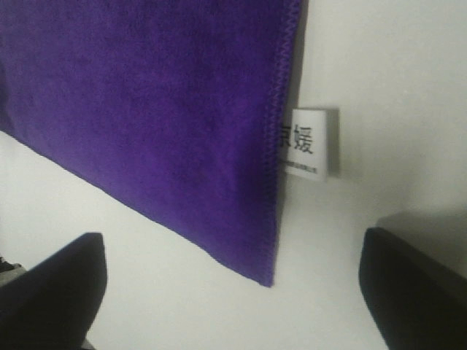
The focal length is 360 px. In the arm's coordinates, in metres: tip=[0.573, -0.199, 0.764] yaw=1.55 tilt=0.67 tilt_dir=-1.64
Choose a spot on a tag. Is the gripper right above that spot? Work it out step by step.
Tag: pixel (305, 142)
Spot straight below the gripper: (285, 219)
Error right in the picture ≈ 0.008 m
Error up in the picture ≈ 0.034 m
Picture right, in the arm's axes = (cos(yaw), sin(yaw)) = (cos(1.55), sin(1.55)) = (0.021, 1.000)
Picture up, in the arm's axes = (-sin(yaw), cos(yaw)) = (-1.000, 0.021)
Move = error right × picture right + error up × picture up = 0.008 × (0.021, 1.000) + 0.034 × (-1.000, 0.021) = (-0.034, 0.009) m
Goal = tip + move = (0.573, -0.199) + (-0.034, 0.009) = (0.539, -0.190) m
Distance to move = √((-0.034)² + 0.009²) = 0.035 m
Lined up (within 0.02 m)? 0.035 ≥ 0.02, so no
